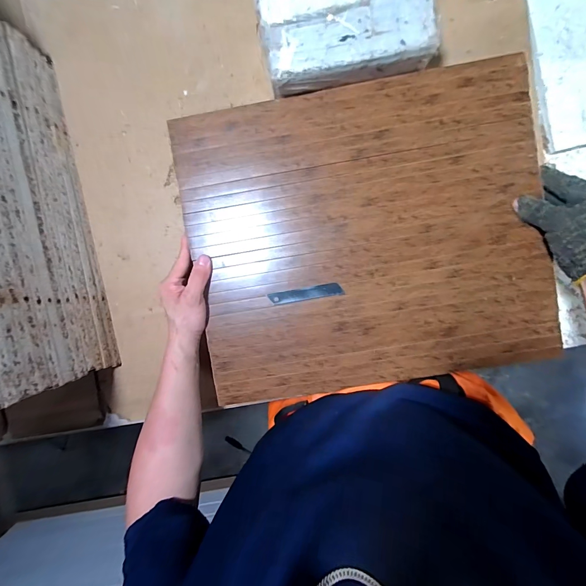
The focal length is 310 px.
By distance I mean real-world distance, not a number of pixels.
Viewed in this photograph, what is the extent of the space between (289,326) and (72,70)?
49.0 cm

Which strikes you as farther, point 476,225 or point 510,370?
point 510,370

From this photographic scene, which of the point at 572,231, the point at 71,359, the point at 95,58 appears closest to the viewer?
the point at 572,231

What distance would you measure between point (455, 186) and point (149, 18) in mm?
497

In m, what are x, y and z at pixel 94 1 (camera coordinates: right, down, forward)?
(-0.288, -0.423, 0.454)

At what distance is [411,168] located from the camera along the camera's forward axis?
1.316ft

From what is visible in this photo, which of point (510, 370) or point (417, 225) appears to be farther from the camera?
point (510, 370)

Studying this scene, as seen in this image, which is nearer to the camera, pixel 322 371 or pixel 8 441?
pixel 322 371

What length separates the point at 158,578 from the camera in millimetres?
278

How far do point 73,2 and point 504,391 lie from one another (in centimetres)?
173.9

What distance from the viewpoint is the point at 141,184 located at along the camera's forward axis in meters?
0.474

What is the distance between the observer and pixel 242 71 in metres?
0.466

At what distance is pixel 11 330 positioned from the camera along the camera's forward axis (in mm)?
328

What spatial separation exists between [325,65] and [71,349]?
47.2 cm

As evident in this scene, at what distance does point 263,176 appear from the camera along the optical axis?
415 millimetres

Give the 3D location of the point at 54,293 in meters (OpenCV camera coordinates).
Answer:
(-0.301, 0.001, 0.395)

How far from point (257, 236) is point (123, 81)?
0.314 m

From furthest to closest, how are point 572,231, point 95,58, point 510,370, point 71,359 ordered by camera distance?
point 510,370
point 95,58
point 71,359
point 572,231

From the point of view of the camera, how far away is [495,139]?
39.8cm

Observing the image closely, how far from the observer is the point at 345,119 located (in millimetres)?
401

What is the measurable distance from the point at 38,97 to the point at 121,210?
0.169 meters

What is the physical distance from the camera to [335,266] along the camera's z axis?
1.359ft

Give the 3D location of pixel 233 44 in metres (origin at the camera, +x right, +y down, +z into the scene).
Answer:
(-0.088, -0.367, 0.462)
